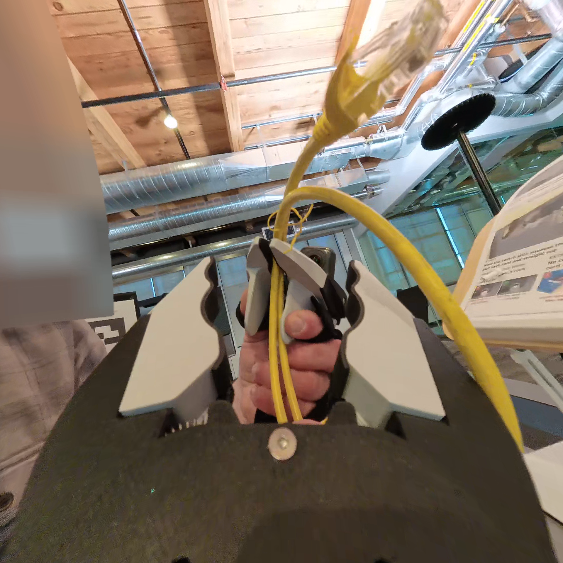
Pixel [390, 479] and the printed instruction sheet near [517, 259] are 389 millimetres apart.
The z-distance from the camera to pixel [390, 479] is 45 millimetres.
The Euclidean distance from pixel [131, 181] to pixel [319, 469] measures 3252 millimetres.
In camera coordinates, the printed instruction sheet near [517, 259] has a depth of 304 millimetres.
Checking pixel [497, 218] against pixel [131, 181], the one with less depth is pixel [497, 218].
